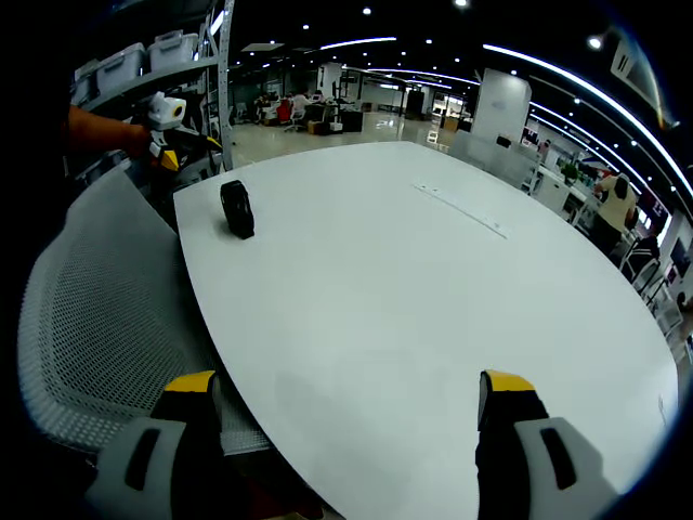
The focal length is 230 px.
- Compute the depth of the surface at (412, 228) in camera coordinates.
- Around 43.4 centimeters.
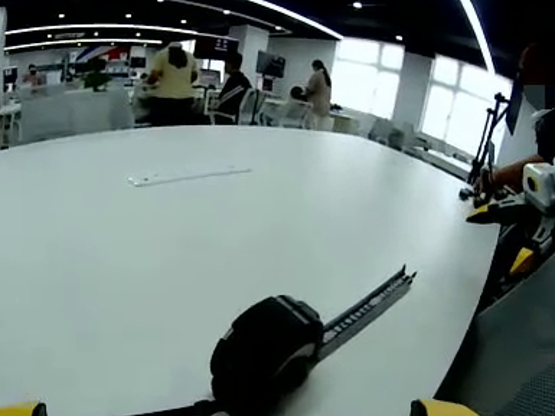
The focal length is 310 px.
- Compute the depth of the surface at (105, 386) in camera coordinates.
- Around 18.3 centimeters.
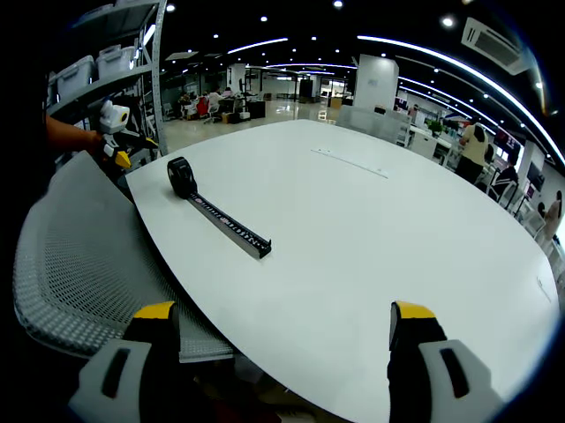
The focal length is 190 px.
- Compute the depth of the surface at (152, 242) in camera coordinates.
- Around 29.2 centimeters.
